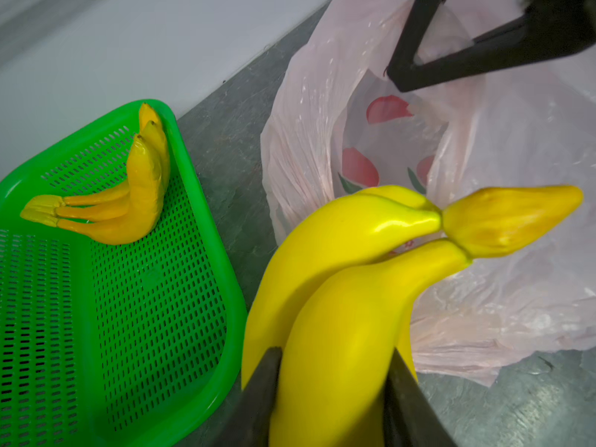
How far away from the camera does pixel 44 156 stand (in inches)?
14.62

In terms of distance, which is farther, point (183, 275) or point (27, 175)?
point (27, 175)

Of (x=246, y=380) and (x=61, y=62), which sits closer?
(x=246, y=380)

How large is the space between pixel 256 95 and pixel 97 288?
0.368 meters

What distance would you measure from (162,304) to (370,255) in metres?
0.323

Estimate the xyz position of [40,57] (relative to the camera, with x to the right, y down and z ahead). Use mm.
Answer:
(-345, -210, 376)

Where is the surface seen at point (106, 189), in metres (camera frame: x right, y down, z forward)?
(-0.282, -0.047, 0.406)

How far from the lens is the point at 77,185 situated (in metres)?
0.403

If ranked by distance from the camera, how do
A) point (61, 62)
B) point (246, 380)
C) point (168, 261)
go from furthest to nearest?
point (61, 62) > point (168, 261) > point (246, 380)

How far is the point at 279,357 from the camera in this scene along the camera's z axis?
0.274 ft

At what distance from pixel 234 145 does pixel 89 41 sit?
0.233 metres

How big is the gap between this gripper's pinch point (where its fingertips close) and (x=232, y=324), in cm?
12.9

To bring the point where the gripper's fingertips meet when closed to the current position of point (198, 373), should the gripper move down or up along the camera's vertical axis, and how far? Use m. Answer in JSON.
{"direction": "down", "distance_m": 0.105}

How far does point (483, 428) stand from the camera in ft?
0.673

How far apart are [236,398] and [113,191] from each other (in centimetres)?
32.3

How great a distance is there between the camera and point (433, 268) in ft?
0.264

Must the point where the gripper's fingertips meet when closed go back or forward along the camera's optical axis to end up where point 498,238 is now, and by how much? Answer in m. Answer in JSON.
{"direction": "back", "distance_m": 0.021}

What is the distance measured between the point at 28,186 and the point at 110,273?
151mm

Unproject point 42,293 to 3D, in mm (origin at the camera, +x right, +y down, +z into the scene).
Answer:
(-316, 81, 351)

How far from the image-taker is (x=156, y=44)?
1.414 feet

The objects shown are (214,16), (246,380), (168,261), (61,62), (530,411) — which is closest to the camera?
(246,380)

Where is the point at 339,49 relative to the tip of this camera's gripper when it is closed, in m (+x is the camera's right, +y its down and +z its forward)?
(0.012, -0.139, 0.040)

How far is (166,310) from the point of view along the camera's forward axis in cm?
33.3

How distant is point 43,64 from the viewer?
38.1 centimetres

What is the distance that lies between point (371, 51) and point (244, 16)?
462 millimetres

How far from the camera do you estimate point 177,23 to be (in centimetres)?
43.0
